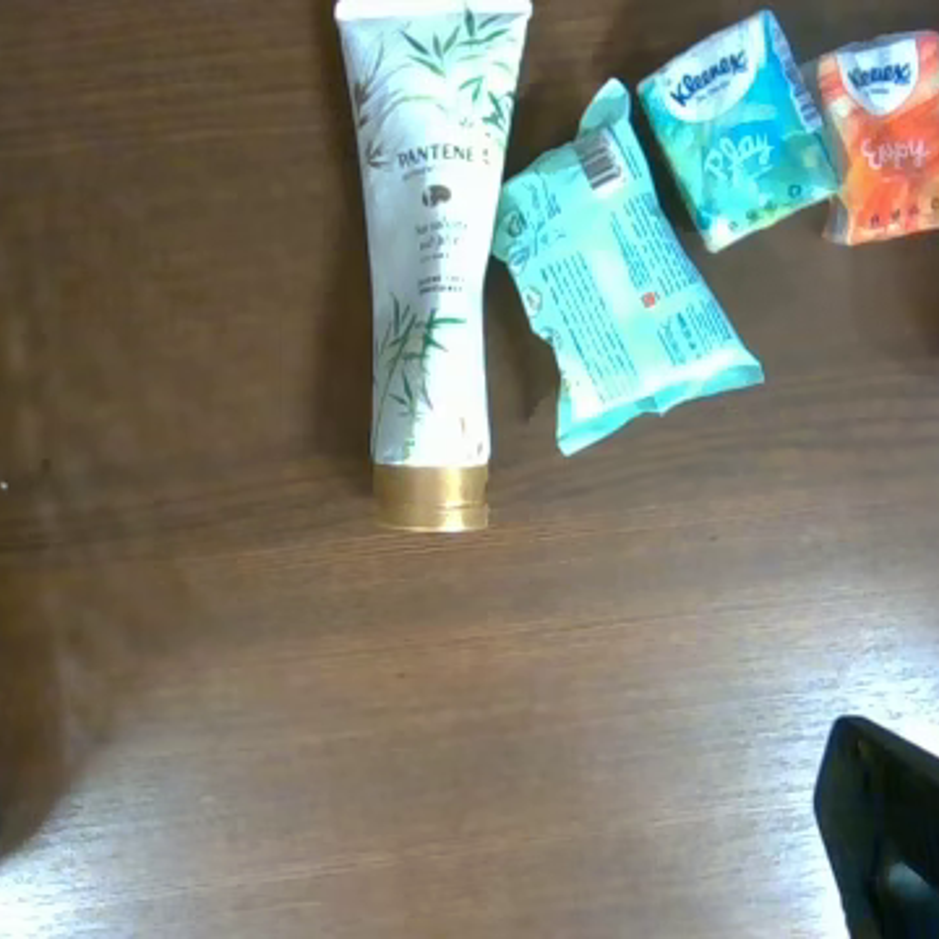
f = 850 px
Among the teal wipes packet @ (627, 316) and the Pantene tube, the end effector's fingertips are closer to the teal wipes packet.
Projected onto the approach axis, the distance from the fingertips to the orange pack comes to 11.5 in.
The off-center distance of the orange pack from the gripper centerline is 7.3 in right.
